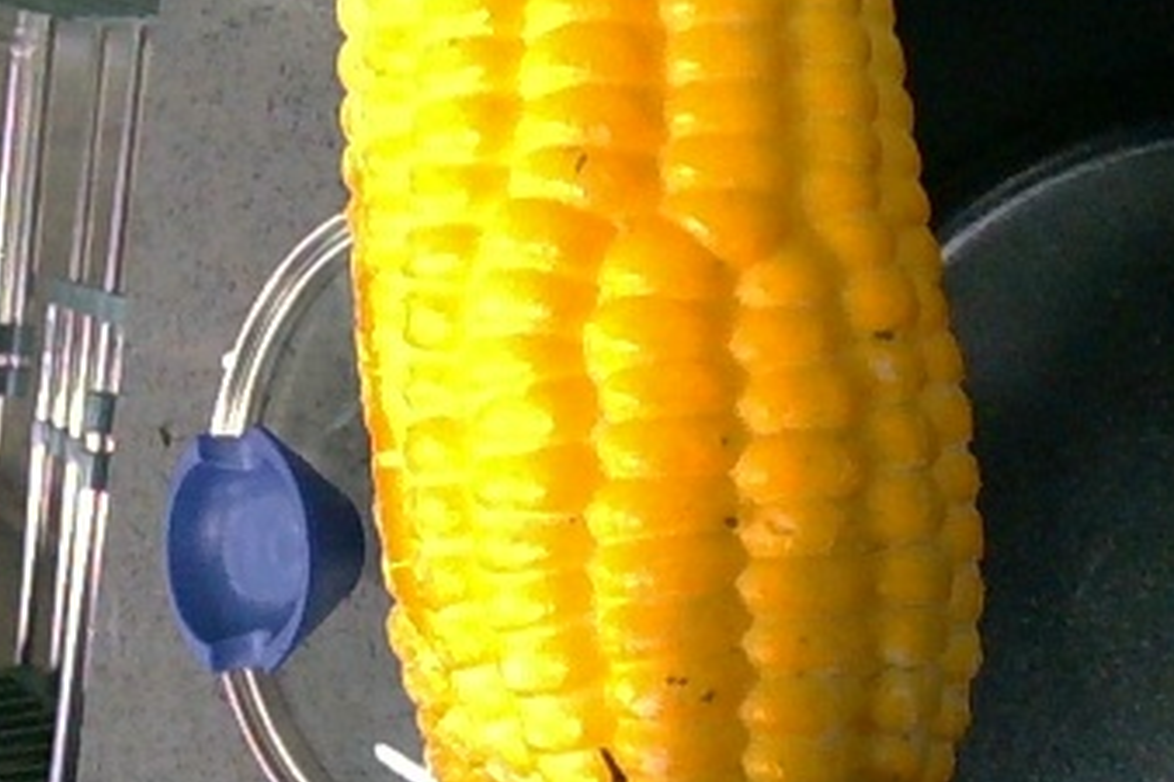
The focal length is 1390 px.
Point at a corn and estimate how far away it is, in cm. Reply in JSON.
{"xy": [675, 474], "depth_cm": 8.6}
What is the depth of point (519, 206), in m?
0.090
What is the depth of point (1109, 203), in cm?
21.8
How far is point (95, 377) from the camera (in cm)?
47.4
